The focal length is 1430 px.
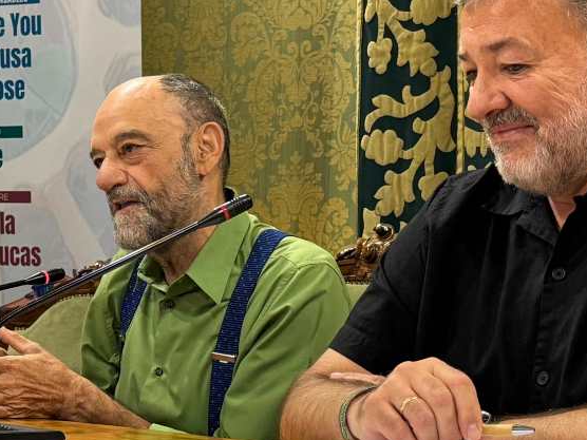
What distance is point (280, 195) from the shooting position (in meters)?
3.82

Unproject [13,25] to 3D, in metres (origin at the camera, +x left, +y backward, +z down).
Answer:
(0.75, -3.79, -0.52)

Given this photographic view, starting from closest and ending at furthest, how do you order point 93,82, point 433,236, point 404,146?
1. point 433,236
2. point 404,146
3. point 93,82

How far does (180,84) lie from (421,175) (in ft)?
1.85

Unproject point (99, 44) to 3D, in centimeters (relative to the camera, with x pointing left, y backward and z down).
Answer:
(50, -365, -45)

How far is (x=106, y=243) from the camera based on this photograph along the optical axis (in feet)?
11.8

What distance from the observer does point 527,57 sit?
6.32ft

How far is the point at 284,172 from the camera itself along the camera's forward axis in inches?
150

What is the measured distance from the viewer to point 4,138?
12.4 feet

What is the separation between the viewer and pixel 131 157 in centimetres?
274

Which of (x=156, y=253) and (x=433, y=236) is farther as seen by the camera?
(x=156, y=253)

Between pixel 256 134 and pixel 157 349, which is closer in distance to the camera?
pixel 157 349

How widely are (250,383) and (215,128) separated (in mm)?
604

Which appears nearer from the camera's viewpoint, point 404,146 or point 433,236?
point 433,236

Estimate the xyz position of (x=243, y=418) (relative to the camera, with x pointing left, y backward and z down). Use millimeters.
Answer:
(84, -2387, 329)

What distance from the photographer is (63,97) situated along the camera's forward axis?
3.69 m

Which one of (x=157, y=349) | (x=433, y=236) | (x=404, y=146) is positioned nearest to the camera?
(x=433, y=236)

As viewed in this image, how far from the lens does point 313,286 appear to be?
2.46m

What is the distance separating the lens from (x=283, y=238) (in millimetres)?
2608

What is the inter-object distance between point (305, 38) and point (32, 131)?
77cm

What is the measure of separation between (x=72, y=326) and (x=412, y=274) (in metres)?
1.01

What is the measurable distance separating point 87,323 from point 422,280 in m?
0.90

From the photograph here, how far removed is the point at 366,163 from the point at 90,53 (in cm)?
96
